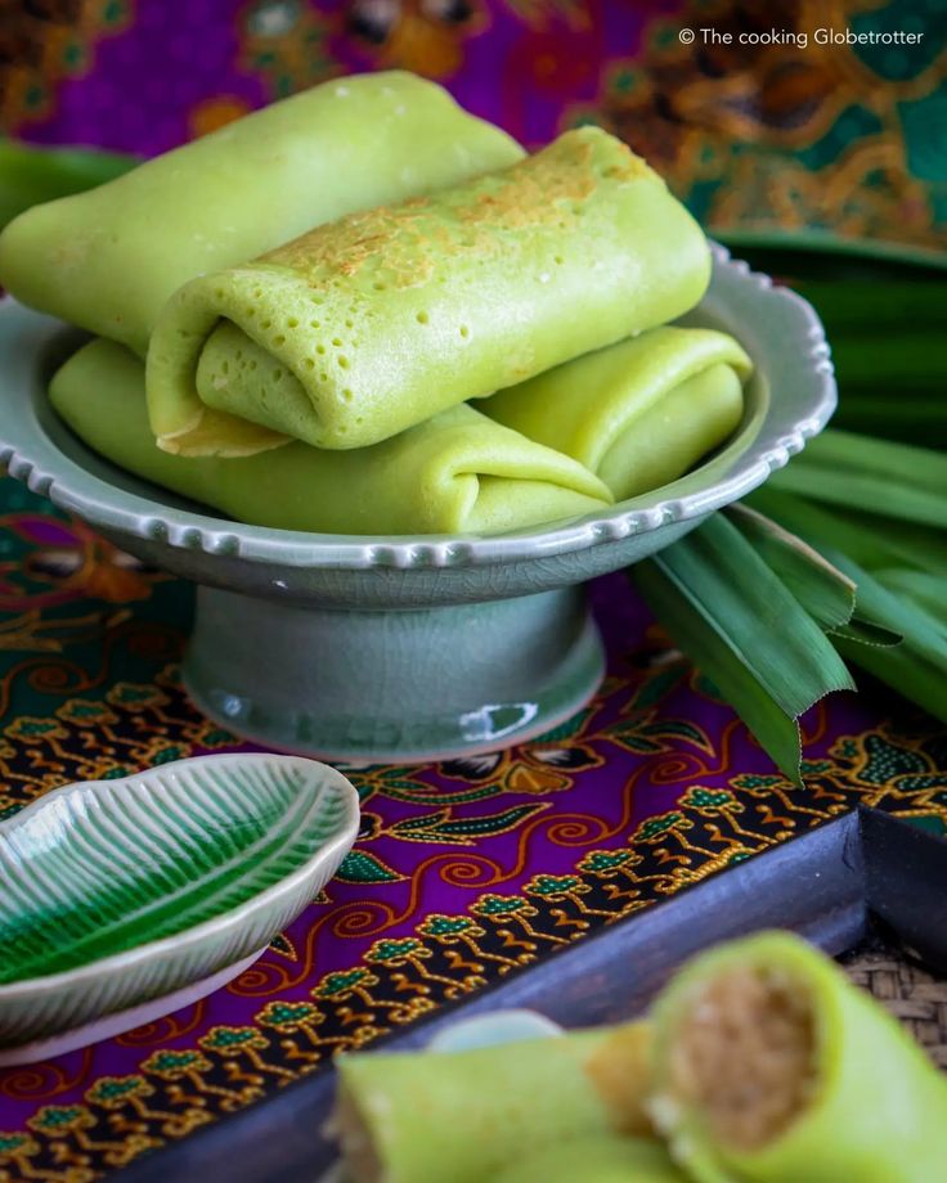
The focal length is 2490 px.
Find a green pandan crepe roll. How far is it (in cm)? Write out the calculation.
Pixel: (336, 481)
Endpoints: (62, 415), (598, 508)
Span in the image = sqrt((598 - 62)^2 + (508 - 415)^2) = 544 px
Actual span ≈ 9.9 cm
Distance from the camera = focal length * actual span / span in the image = 2490 * 9.9 / 544 = 45.3 cm
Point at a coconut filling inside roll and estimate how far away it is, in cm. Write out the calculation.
Pixel: (746, 1056)
Endpoints: (731, 1150), (761, 966)
Span in the image = sqrt((761 - 731)^2 + (1150 - 966)^2) = 186 px
Actual span ≈ 2.3 cm
Distance from the camera = focal length * actual span / span in the image = 2490 * 2.3 / 186 = 30.8 cm
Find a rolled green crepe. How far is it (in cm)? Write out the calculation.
Pixel: (425, 305)
Endpoints: (151, 397), (687, 216)
Span in the image = sqrt((687 - 151)^2 + (397 - 216)^2) = 566 px
Actual span ≈ 10.3 cm
Distance from the camera = focal length * actual span / span in the image = 2490 * 10.3 / 566 = 45.3 cm
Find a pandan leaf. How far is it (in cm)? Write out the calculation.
Pixel: (743, 633)
Endpoints: (678, 543), (799, 782)
Span in the image = sqrt((799 - 678)^2 + (782 - 543)^2) = 268 px
Actual span ≈ 5.2 cm
Distance from the camera = focal length * actual span / span in the image = 2490 * 5.2 / 268 = 48.3 cm
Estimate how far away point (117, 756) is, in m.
0.476
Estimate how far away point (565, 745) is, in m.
0.485
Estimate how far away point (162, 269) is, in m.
0.471
